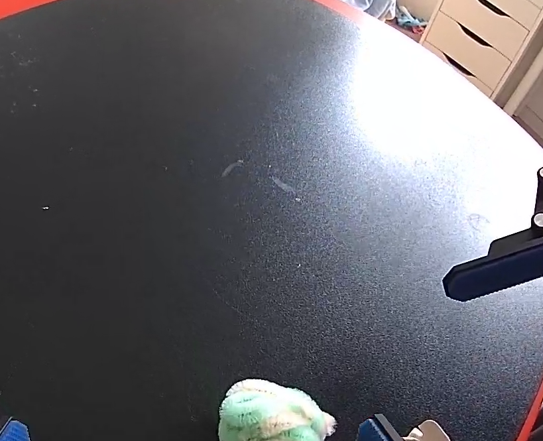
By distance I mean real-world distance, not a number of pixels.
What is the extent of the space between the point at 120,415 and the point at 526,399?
17.9 cm

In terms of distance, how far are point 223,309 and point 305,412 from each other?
0.158 ft

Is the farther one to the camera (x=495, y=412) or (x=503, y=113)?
(x=503, y=113)

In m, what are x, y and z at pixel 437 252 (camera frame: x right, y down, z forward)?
(0.084, 0.012, 0.193)

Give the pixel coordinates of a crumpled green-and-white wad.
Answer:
(270, 421)

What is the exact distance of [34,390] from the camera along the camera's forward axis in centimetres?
10.4

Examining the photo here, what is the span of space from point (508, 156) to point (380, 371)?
24.5 cm

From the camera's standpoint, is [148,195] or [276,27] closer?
[148,195]

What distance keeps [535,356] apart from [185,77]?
0.807 ft

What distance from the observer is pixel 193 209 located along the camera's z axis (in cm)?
16.7

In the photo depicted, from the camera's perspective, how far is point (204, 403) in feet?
0.387

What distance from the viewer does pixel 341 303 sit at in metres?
0.157

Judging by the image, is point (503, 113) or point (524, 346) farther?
point (503, 113)

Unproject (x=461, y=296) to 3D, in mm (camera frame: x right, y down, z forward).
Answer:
(75, 25, 146)

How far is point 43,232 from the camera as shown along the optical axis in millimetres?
142

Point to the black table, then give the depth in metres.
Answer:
[83, 207], 0.154 metres

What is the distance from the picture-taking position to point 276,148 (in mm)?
207

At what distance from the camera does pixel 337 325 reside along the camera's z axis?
0.493 feet

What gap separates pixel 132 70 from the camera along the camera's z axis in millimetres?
226
